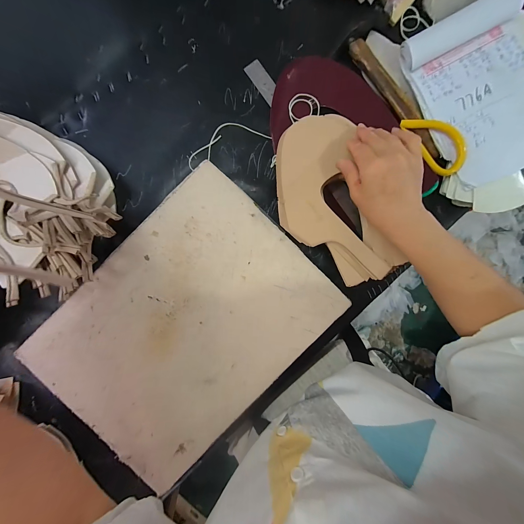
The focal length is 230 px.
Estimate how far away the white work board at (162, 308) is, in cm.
32.8
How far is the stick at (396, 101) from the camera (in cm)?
33.0
